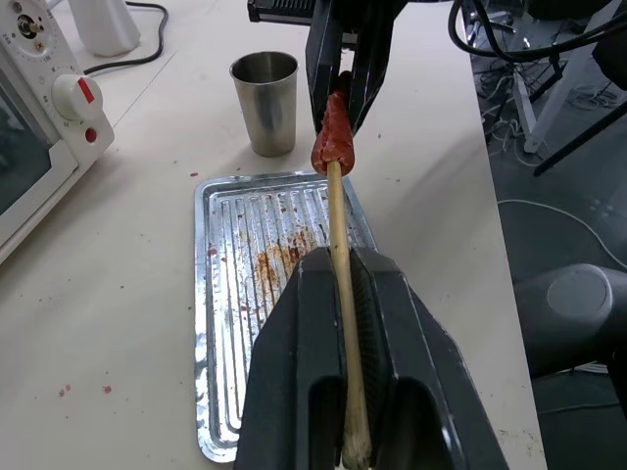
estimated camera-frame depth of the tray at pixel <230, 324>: 257 mm
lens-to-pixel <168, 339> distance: 256 mm
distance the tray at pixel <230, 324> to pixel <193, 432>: 67 mm
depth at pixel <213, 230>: 315 mm
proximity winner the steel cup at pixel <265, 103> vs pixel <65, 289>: pixel <65, 289>
